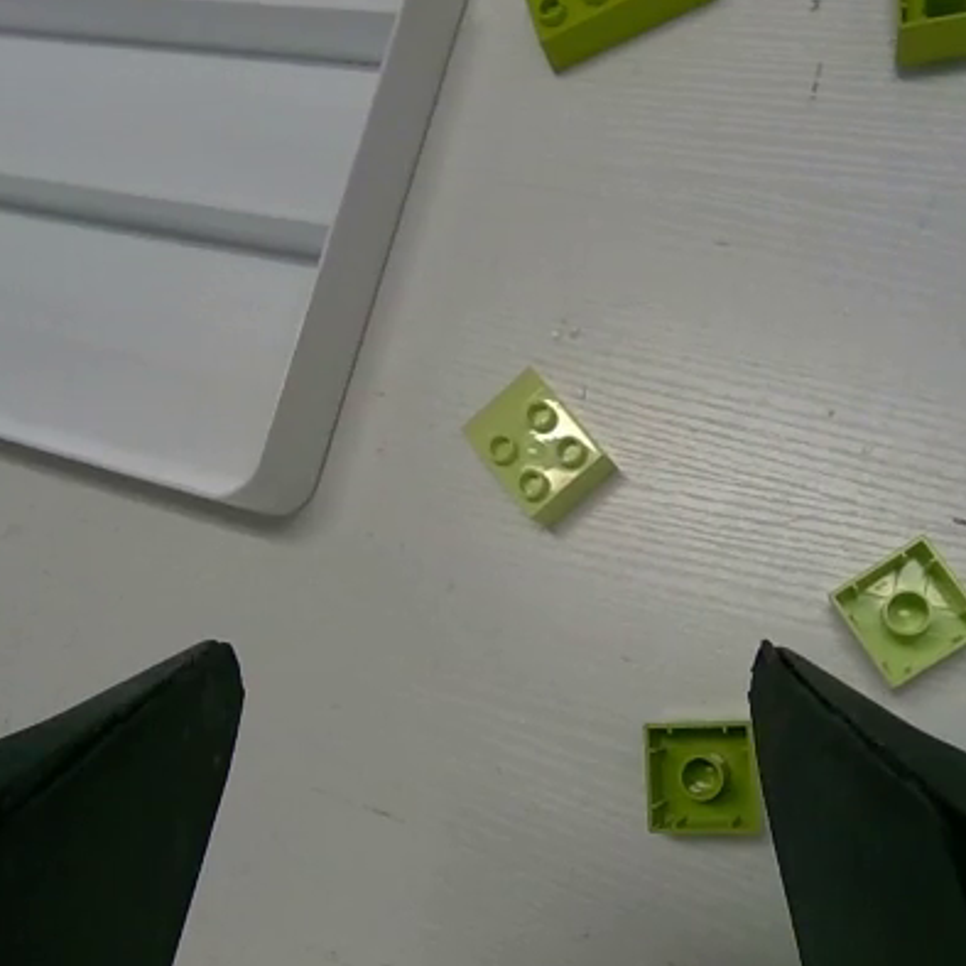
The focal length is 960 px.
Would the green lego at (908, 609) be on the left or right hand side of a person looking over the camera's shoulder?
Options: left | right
right
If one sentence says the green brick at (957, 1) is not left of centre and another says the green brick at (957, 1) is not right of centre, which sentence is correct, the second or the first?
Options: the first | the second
the first
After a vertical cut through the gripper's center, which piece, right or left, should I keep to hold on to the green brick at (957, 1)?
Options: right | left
right
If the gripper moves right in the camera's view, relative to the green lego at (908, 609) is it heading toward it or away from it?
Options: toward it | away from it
toward it
